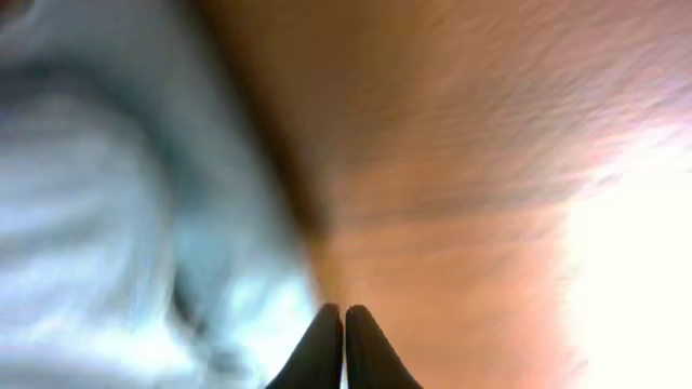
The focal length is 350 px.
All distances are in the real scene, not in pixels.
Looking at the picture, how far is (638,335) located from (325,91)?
0.377 feet

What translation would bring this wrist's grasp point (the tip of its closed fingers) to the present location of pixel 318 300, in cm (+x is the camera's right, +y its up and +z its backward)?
(-0.9, -0.4, -3.2)

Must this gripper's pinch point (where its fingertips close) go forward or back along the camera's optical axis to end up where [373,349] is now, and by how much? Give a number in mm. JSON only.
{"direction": "back", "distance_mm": 29}

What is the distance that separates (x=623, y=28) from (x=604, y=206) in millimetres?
42

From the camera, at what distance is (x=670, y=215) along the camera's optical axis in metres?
0.08

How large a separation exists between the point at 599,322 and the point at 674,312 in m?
0.02

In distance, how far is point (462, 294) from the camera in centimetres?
11.2

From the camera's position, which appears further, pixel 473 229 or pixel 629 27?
pixel 473 229

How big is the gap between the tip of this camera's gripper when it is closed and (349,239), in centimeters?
2.8

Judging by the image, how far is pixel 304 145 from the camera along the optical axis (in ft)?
0.33

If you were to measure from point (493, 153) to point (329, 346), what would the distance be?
0.198ft

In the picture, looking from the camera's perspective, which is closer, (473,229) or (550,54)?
(550,54)

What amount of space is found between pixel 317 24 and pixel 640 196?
8.8cm

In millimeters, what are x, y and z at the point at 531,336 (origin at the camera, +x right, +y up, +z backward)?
(61, -47, -113)

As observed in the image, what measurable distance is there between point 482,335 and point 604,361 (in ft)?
0.12

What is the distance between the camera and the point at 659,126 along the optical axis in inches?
2.98

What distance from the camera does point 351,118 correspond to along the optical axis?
9.4cm

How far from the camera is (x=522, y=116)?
0.08 metres

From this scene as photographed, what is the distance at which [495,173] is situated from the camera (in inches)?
3.57

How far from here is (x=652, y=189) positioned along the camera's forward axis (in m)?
0.08

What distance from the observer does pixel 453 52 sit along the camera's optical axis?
0.08m

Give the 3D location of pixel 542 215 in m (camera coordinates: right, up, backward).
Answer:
(0.053, -0.006, -0.093)

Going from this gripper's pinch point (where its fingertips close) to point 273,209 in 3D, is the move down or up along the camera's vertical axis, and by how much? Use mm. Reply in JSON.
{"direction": "up", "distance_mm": 30}

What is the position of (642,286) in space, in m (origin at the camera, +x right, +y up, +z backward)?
(0.082, -0.026, -0.095)
